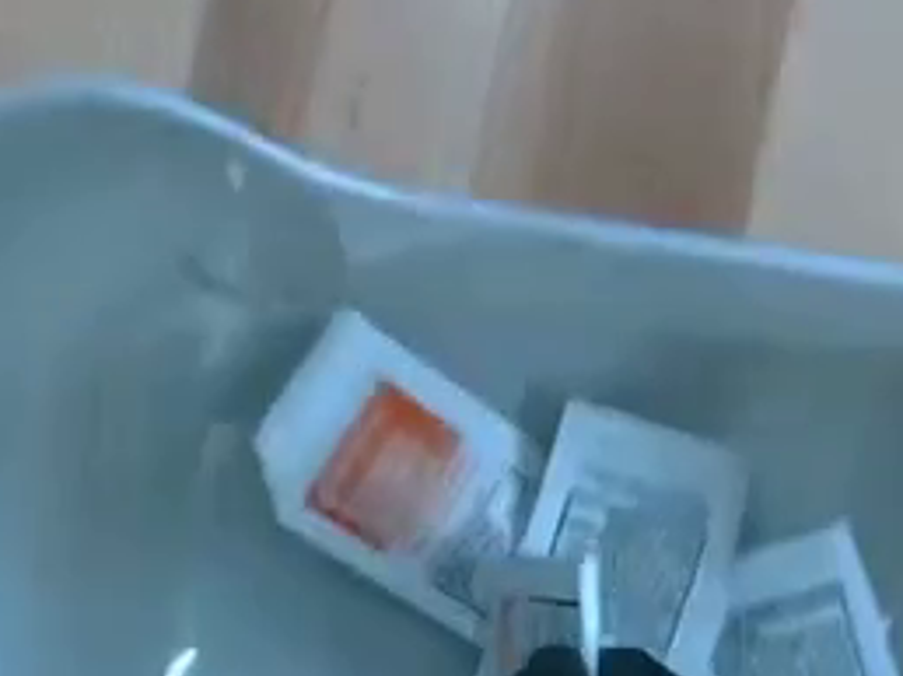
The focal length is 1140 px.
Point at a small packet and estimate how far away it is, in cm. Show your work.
Position in the image: (638, 499)
Edges: (537, 504), (727, 564)
Apparent size = √((727 - 537)² + (564 - 504)²) = 199 px
Real size ≈ 3.1 cm
Depth = focal length × real size / apparent size = 1140 × 3.1 / 199 = 17.8 cm
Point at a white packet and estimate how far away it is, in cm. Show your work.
Position in the image: (397, 464)
Edges: (282, 396), (514, 540)
Apparent size = √((514 - 282)² + (540 - 396)²) = 273 px
Real size ≈ 4.0 cm
Depth = focal length × real size / apparent size = 1140 × 4.0 / 273 = 16.7 cm
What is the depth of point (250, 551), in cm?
17.0
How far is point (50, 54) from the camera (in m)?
0.161
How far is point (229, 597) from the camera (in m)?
0.170
